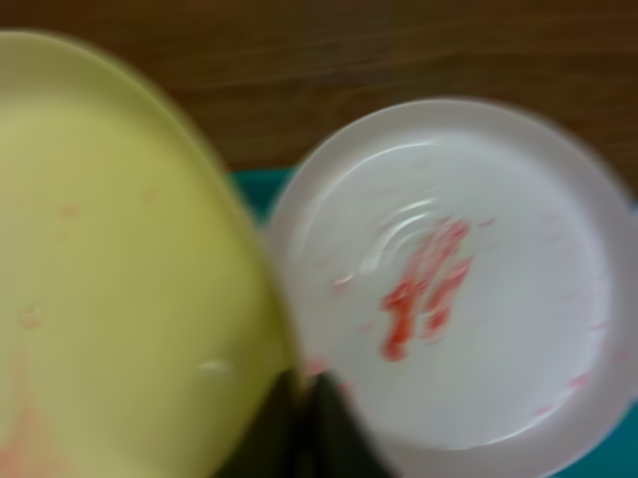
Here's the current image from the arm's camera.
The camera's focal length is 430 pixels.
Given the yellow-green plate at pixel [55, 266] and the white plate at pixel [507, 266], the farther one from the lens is the white plate.
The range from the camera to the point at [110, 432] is 4.6 inches.
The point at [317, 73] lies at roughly 10.7 inches from the camera.
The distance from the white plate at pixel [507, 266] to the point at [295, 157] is 5.2 inches.
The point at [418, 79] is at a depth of 10.5 inches.
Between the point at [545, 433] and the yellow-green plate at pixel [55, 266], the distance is 8.5 inches.
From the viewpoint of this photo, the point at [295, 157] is 10.3 inches away.
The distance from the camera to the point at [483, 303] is 8.7 inches.
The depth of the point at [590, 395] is 8.0 inches.
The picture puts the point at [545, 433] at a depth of 8.0 inches.
